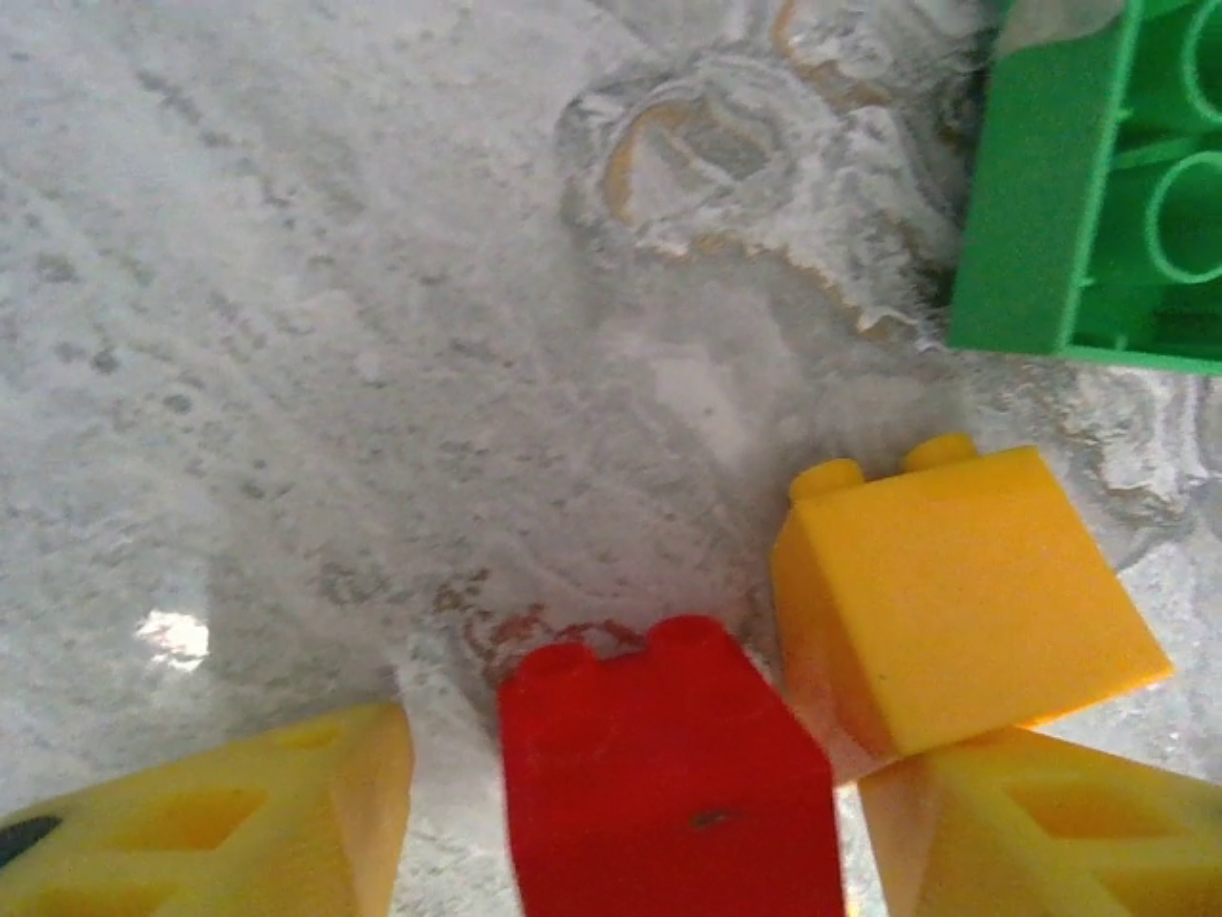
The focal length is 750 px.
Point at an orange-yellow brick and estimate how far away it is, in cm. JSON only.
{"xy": [948, 593], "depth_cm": 8.3}
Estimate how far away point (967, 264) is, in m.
0.092
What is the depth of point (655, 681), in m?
0.085
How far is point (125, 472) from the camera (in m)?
0.083
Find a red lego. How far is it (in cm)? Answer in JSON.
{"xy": [669, 791], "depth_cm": 6.8}
